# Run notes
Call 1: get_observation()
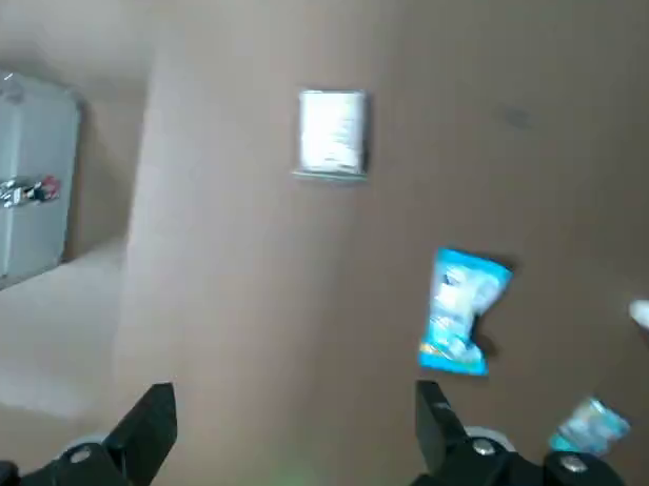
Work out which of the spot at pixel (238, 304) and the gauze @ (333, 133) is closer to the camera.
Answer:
The gauze @ (333, 133)
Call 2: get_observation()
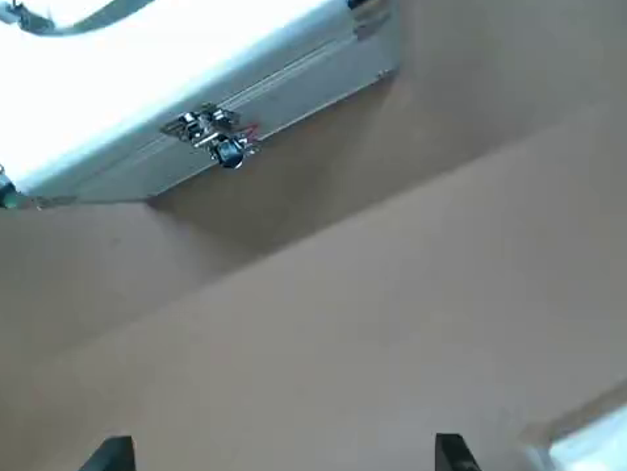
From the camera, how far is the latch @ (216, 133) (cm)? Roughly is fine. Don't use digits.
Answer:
Thirty centimetres
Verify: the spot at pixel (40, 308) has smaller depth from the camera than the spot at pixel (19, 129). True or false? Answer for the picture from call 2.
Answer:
False
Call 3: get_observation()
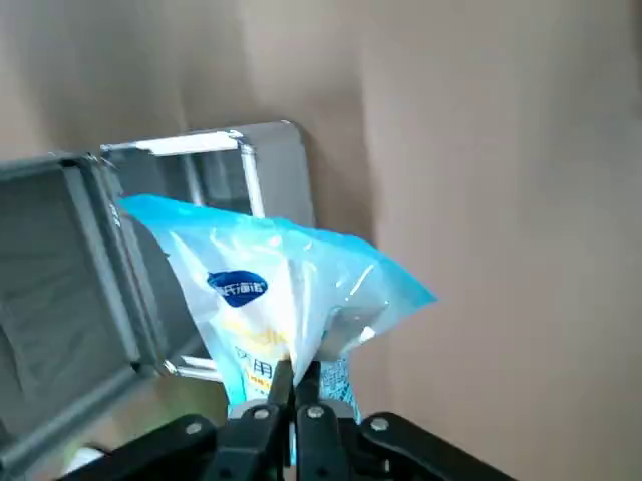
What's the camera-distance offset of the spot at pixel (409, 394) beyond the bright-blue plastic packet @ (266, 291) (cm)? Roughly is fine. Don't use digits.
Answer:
Thirty-four centimetres
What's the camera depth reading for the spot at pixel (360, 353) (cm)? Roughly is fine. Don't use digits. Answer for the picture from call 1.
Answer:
Sixty centimetres
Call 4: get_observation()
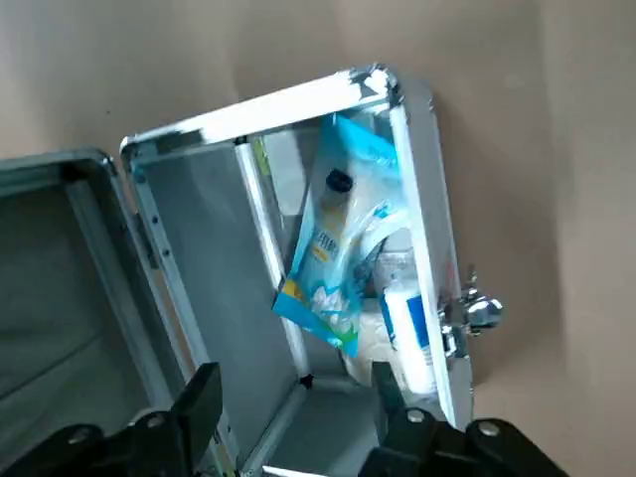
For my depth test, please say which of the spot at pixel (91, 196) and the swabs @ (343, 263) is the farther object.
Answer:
The swabs @ (343, 263)
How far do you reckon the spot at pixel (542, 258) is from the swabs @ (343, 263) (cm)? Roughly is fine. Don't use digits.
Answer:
Fourteen centimetres
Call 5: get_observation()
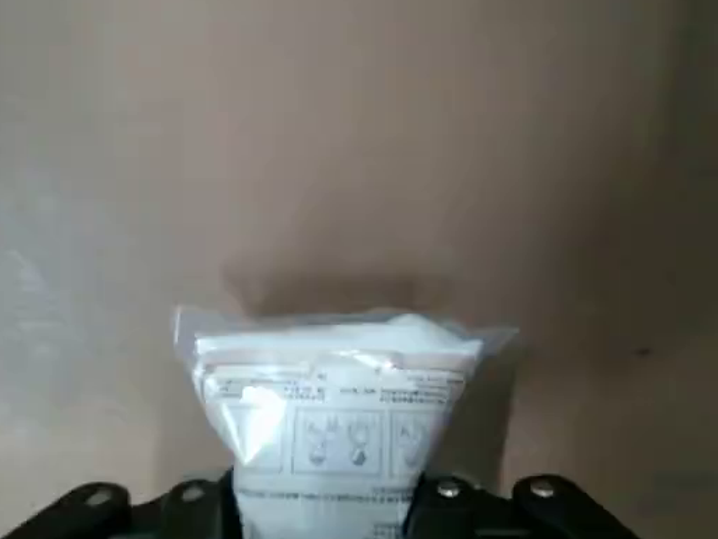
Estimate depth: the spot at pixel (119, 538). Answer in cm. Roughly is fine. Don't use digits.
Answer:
Ten centimetres
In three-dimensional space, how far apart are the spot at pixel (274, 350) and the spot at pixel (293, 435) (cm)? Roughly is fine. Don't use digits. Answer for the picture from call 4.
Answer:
Seven centimetres
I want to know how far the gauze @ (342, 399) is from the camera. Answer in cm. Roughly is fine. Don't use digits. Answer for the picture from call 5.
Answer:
Eleven centimetres
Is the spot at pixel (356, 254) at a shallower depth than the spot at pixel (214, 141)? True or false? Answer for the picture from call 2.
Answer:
False
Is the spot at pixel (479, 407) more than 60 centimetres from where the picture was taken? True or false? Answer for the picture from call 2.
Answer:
False
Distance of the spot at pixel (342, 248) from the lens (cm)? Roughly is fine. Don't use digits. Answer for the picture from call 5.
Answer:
Fifteen centimetres
